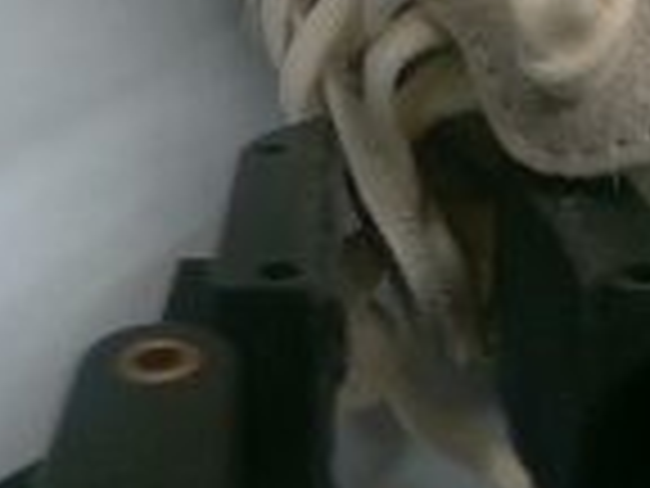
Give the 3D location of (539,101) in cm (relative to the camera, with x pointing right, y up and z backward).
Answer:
(1.8, 1.2, -8.1)

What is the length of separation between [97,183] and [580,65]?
0.080 meters

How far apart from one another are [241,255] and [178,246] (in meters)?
0.059

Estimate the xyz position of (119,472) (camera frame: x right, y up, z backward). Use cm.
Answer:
(-1.2, -1.4, -6.0)

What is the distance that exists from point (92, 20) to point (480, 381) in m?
0.087

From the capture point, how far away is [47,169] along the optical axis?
0.137 metres

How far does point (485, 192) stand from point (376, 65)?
1.7cm

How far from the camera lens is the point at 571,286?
75 millimetres

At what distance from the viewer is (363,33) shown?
90 mm

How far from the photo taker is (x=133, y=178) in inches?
5.46

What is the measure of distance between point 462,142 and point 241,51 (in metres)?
0.070

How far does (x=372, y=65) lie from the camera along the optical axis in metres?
0.089

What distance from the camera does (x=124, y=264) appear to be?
13.2cm

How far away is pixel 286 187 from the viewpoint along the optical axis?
0.088 meters

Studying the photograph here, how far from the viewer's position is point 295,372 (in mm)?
74

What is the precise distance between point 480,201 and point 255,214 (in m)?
0.024

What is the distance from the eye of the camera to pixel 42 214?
5.25 inches

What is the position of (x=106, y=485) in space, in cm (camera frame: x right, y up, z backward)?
(-1.3, -1.4, -5.9)
